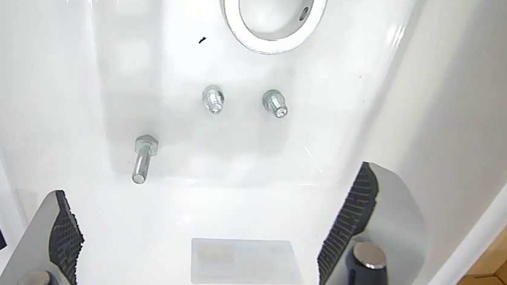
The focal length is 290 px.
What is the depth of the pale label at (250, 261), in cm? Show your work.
Real size ≈ 6.2 cm
Edges: (191, 261), (297, 262)
Apparent size = sqrt((297 - 191)^2 + (262 - 261)^2) = 106 px
Depth = focal length * real size / apparent size = 290 * 6.2 / 106 = 17.0 cm
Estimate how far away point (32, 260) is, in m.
0.086
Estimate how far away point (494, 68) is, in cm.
15.0
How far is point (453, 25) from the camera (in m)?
0.159
